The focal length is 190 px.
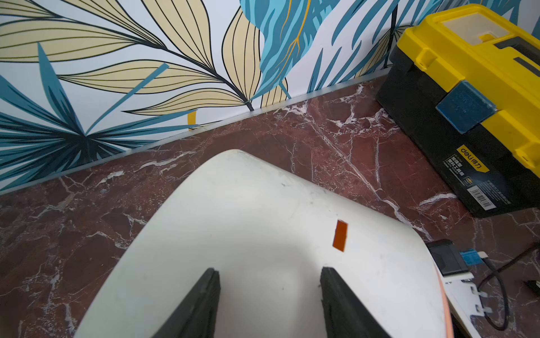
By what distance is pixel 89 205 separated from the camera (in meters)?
0.37

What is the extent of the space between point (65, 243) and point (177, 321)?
44.8cm

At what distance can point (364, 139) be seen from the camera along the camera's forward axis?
17.66 inches

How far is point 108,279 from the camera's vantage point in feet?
0.33

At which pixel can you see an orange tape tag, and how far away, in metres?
(340, 235), 0.116 metres

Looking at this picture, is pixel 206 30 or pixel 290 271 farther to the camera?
pixel 206 30

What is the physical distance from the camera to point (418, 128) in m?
0.42

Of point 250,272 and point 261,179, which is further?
point 261,179

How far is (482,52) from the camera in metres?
0.30

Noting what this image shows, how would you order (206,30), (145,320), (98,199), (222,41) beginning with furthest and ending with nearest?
(98,199)
(222,41)
(206,30)
(145,320)

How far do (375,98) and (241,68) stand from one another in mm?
358

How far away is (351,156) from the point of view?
42.8 centimetres

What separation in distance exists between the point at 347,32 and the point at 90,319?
0.57m

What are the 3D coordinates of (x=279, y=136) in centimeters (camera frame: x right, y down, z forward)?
(2.4, -7.1, 44.9)

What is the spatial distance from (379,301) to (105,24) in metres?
0.42

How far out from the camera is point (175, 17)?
0.965 ft

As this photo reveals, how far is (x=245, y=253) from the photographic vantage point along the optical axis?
0.345ft

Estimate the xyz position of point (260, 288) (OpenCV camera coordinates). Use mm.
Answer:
(-5, 58, 97)
